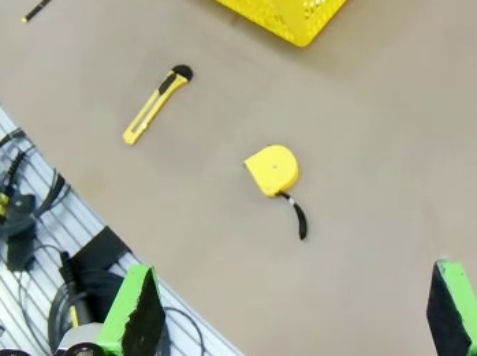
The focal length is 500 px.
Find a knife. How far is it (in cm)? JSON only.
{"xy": [156, 102], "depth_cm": 71.7}
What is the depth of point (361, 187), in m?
0.615
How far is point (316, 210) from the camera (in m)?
0.615
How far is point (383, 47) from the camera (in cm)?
68.7
